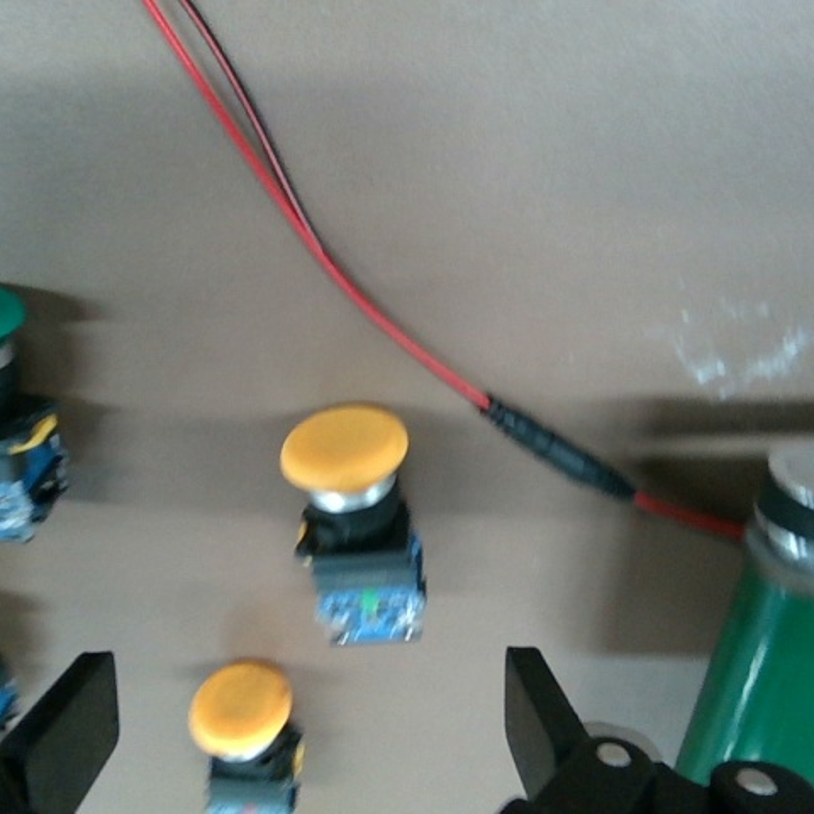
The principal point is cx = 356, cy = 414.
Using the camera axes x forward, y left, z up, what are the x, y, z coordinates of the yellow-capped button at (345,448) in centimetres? (19.8, 0.3, -1.0)
